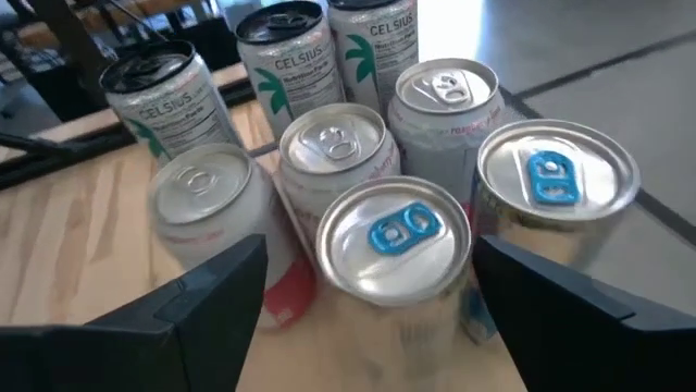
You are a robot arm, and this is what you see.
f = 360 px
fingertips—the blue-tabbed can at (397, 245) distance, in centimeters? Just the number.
1.5
